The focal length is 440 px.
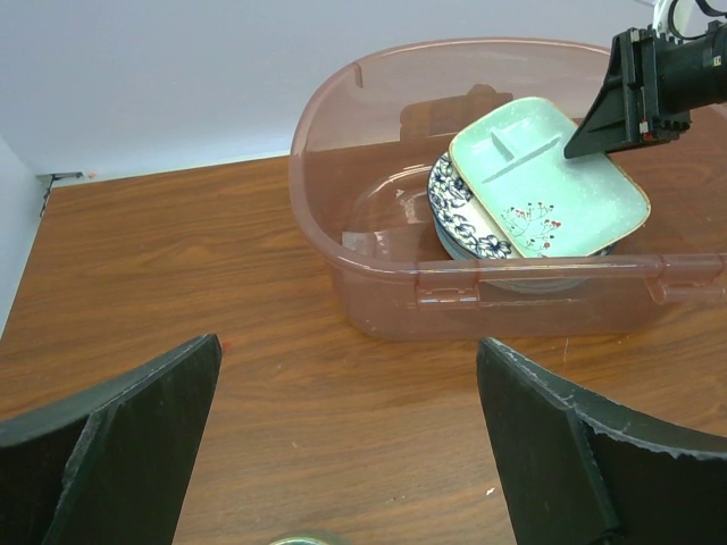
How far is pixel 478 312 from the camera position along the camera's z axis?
0.389 meters

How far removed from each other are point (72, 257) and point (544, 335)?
54.7 cm

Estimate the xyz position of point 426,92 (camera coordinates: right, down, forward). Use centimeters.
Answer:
(6.7, -22.1, 53.0)

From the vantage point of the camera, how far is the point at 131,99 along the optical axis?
558mm

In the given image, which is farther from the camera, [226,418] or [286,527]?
[226,418]

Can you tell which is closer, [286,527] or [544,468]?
[544,468]

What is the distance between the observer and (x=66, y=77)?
52.2cm

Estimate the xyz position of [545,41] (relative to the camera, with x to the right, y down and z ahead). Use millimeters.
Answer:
(198, -265, 495)

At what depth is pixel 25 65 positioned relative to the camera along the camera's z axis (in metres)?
0.503

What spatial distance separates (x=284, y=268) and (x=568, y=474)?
0.453 meters

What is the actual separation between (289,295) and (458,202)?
0.217 m

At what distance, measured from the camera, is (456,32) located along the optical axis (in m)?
0.575

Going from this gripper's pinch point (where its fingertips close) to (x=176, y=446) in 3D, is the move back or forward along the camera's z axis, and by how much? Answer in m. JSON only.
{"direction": "back", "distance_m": 0.033}

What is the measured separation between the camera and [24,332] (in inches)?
18.32

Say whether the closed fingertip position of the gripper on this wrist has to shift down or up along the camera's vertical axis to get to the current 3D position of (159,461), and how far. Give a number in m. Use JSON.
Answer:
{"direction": "down", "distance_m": 0.020}

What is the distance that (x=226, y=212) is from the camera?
56.5 cm

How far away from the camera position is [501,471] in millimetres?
122

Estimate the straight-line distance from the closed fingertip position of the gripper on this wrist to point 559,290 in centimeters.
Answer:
24.7

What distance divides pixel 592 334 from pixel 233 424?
0.365 meters

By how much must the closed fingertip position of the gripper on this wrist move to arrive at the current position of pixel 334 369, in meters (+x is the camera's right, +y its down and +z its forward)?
(-0.028, 0.068, 0.289)

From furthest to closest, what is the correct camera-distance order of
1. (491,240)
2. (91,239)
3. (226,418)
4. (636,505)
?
1. (91,239)
2. (491,240)
3. (226,418)
4. (636,505)

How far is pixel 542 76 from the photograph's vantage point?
1.708ft

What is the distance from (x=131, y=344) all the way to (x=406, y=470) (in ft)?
1.000

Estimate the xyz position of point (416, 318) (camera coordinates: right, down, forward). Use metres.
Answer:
(0.041, 0.038, 0.403)

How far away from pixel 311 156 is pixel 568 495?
1.233 feet

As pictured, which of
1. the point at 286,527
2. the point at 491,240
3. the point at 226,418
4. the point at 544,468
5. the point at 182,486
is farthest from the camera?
the point at 491,240
